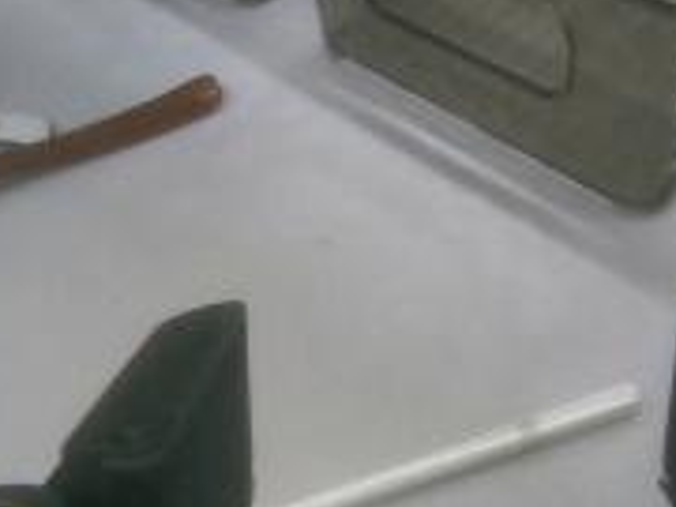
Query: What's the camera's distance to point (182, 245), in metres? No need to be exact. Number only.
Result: 0.27
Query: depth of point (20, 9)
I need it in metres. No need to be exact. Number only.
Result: 0.37
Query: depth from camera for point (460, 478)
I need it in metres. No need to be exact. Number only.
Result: 0.21
